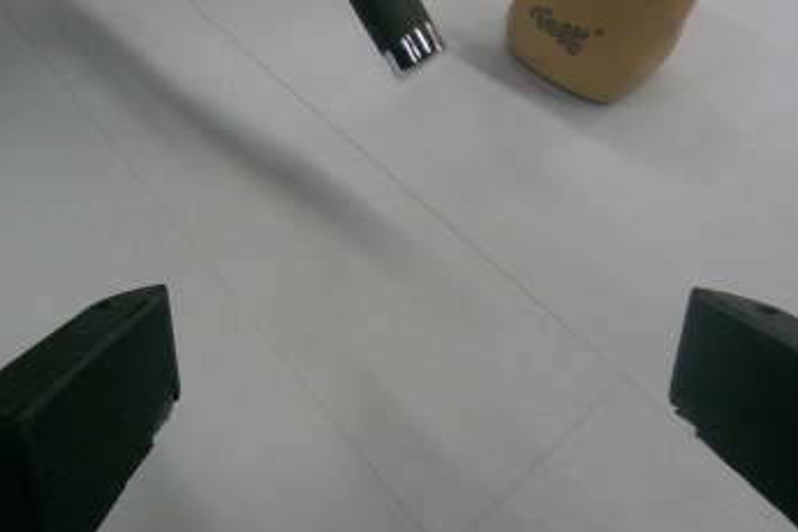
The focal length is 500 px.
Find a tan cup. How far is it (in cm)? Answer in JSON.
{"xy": [593, 42], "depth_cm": 23.0}
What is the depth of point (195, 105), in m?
0.269
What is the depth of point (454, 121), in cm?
25.6
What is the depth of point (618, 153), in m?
0.241
